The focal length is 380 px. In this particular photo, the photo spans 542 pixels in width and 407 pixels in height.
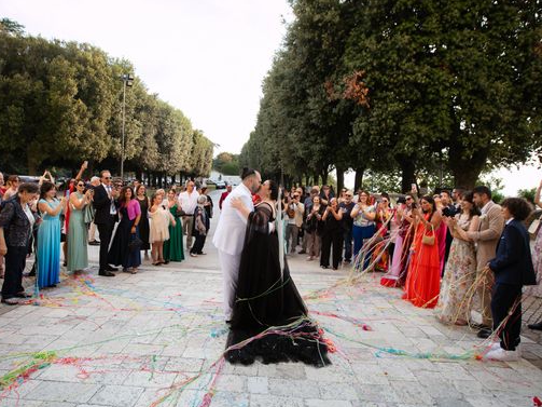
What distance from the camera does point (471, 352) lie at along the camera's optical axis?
5.01 meters

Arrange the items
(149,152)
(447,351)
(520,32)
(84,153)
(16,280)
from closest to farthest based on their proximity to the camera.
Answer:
(447,351) → (16,280) → (520,32) → (84,153) → (149,152)

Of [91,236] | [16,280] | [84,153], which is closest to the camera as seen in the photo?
[16,280]

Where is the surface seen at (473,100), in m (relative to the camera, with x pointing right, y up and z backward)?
(7.27, 3.71, -13.95)

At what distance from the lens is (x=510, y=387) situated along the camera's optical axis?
13.8ft

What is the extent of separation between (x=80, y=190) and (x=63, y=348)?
14.1 feet

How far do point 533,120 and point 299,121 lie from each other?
30.9 ft

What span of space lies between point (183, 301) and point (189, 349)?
1.94m

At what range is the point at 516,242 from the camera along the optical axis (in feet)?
15.6

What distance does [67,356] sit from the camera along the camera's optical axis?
4.21 metres

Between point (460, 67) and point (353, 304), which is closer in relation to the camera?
point (353, 304)

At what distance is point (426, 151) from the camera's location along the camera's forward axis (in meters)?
17.5

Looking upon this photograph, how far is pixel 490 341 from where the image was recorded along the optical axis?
5.22m

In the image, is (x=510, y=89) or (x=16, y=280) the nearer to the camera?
(x=16, y=280)

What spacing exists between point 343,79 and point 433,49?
3.46 m

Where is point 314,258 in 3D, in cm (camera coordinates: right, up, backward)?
(124, -159, -1128)

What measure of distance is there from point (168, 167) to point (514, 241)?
156 ft

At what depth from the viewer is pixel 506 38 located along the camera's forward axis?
566 inches

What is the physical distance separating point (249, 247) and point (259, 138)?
136 feet

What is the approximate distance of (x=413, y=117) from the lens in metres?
14.5

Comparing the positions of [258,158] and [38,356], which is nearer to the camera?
[38,356]

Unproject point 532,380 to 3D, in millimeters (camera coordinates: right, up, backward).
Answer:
(2828, -1908, -4385)

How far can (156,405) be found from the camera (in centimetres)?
339
